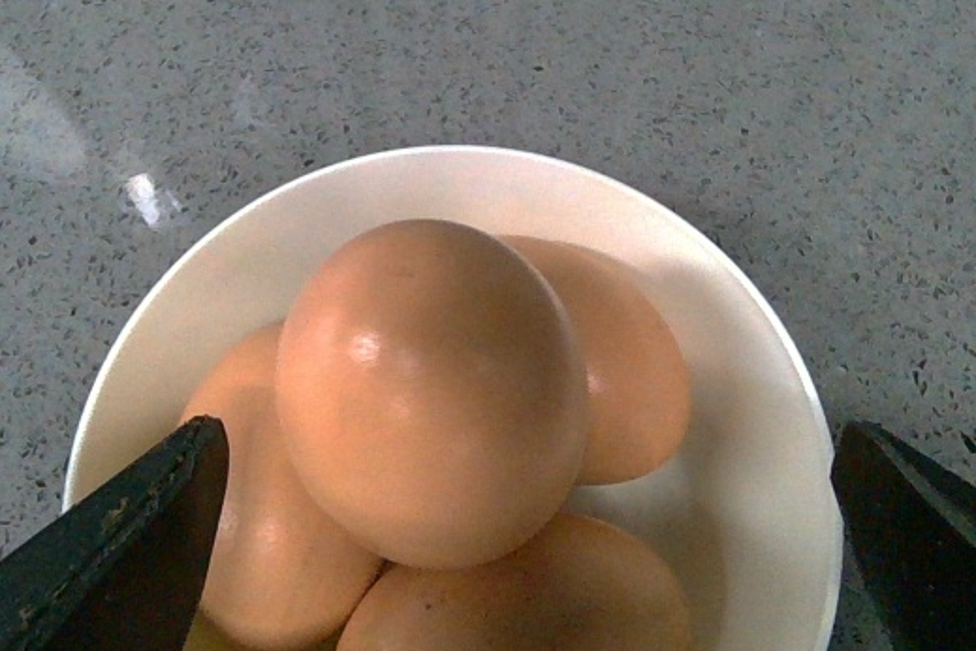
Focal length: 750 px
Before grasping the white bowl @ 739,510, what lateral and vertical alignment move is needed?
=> Right by 3.9 centimetres, then down by 2.7 centimetres
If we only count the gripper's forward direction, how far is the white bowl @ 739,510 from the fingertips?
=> 1.3 centimetres
